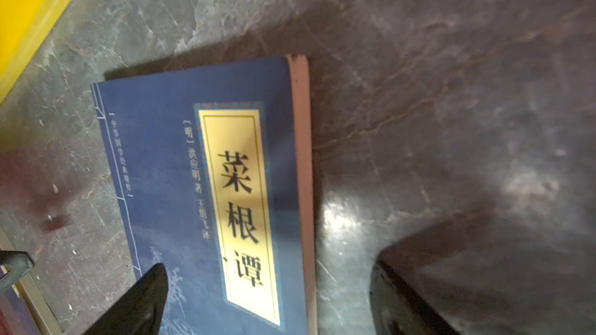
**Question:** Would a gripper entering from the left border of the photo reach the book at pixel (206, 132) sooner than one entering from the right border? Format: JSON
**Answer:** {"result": "yes"}

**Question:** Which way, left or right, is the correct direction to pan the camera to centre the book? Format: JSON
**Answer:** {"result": "left"}

